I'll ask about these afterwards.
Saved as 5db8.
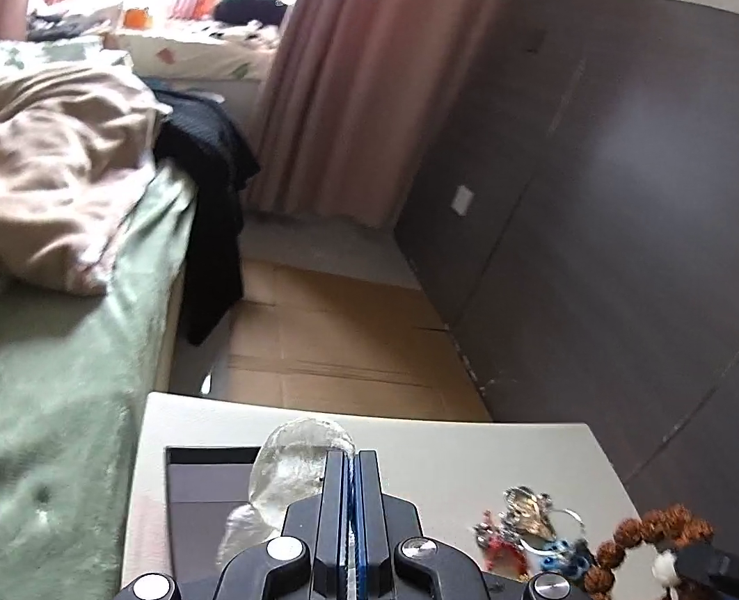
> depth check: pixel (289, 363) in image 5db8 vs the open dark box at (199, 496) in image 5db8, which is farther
Pixel (289, 363) in image 5db8
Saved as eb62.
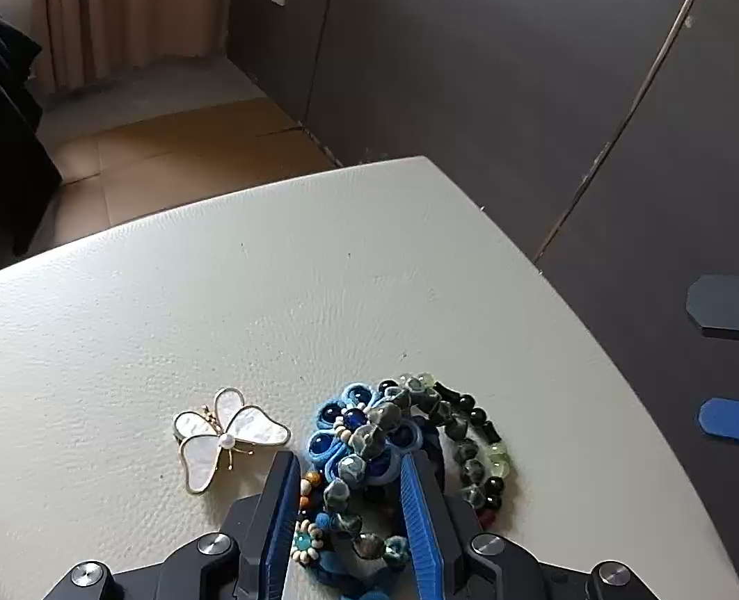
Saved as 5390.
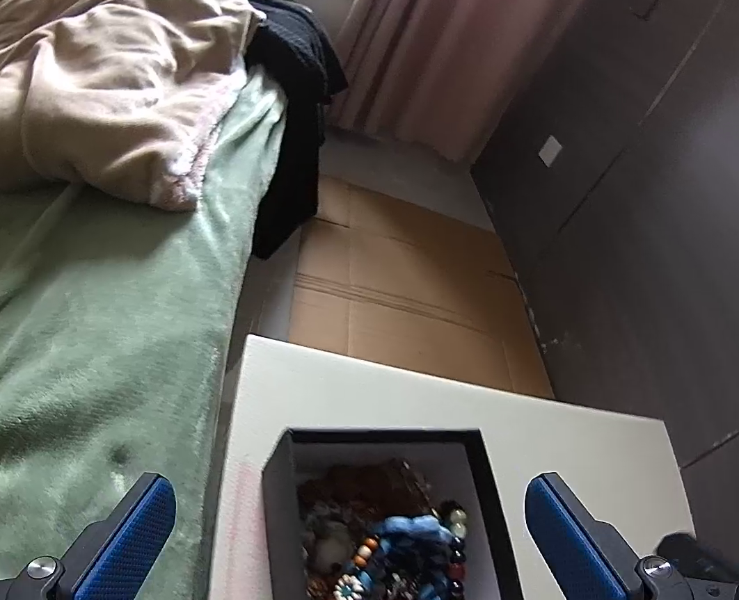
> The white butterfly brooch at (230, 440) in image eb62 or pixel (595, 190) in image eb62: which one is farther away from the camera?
Pixel (595, 190) in image eb62
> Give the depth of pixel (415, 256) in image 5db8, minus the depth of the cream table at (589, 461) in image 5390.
134 centimetres
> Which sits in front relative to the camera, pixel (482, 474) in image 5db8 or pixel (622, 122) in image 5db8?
Pixel (482, 474) in image 5db8
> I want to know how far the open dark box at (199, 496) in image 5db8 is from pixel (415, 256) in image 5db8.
Around 149 centimetres
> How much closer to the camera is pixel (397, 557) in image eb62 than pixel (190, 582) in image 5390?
5 centimetres
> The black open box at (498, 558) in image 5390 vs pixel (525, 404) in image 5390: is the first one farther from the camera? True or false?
False
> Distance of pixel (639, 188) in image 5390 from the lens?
Around 88 centimetres
